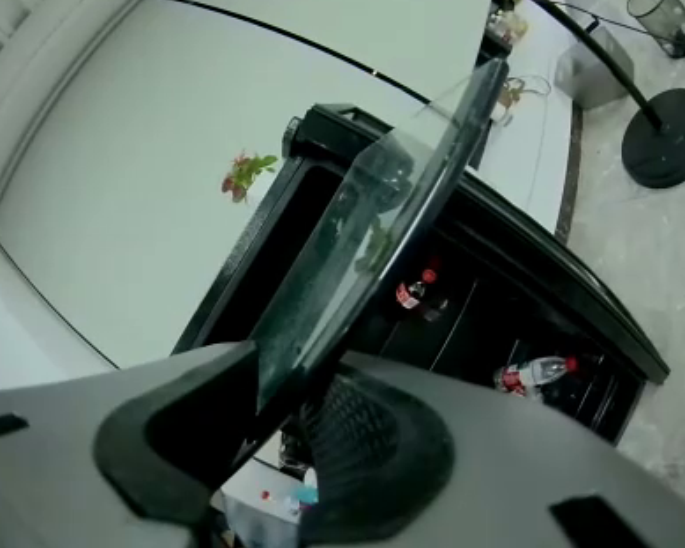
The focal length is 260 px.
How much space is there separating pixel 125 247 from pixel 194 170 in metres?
0.448

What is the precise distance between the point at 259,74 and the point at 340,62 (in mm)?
388

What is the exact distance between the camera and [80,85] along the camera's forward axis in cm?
75.5

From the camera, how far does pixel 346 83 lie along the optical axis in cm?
100.6

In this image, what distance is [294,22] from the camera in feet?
3.116

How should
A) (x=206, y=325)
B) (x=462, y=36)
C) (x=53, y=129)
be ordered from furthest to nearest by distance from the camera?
(x=462, y=36), (x=53, y=129), (x=206, y=325)

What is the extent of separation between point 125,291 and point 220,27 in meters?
1.384

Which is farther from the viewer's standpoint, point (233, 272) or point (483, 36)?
point (483, 36)

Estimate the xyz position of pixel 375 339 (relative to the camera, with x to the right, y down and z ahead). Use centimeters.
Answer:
(8.5, 16.3, 68.4)

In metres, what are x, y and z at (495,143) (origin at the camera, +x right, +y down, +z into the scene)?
(0.795, -0.607, 1.184)

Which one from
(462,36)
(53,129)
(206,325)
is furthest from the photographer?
(462,36)

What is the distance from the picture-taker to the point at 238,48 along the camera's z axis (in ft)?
2.973

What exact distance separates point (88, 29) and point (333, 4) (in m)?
1.459

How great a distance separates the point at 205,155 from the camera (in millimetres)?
909

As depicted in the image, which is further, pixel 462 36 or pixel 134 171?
pixel 462 36

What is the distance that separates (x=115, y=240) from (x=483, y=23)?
7.680 feet

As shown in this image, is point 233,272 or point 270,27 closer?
point 233,272

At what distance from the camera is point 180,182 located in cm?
89.7

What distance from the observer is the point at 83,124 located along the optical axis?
785 millimetres

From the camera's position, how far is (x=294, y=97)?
0.966m

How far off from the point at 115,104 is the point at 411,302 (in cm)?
151.6

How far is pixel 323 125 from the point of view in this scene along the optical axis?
0.295m

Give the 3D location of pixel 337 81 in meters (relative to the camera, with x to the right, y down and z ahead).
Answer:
(0.010, -0.846, 0.998)
